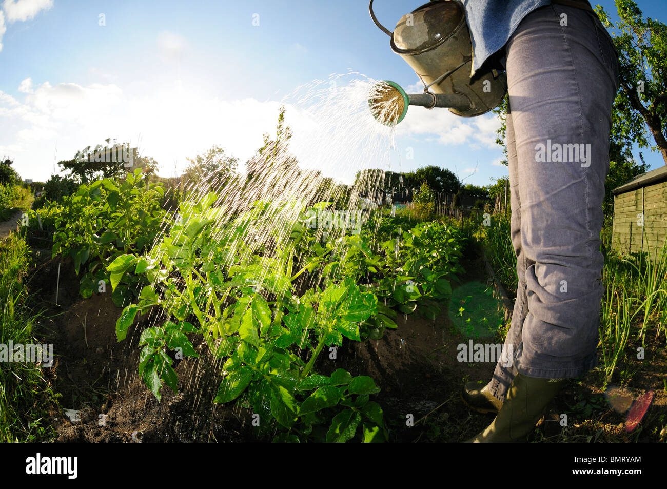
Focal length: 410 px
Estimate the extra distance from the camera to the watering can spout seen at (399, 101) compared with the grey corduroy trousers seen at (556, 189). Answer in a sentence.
The extra depth of the watering can spout seen at (399, 101) over the grey corduroy trousers seen at (556, 189) is 286 millimeters.

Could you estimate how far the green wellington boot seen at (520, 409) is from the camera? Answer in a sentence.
From the lens, the green wellington boot seen at (520, 409) is about 896 millimeters away.

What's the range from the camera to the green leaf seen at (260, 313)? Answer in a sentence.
The depth of the green leaf seen at (260, 313) is 877 millimeters.

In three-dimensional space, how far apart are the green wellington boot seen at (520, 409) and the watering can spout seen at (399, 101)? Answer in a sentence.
From the green wellington boot seen at (520, 409) to the watering can spout seen at (399, 101) it is 805 millimeters.

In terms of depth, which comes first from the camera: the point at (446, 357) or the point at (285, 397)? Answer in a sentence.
Of the point at (285, 397) and the point at (446, 357), the one nearer the lens is the point at (285, 397).

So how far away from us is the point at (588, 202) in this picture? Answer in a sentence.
The distance between the lens and the point at (588, 202) is 819 millimeters.

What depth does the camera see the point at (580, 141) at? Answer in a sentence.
From the viewpoint of this photo, the point at (580, 141) is 819 millimeters away.

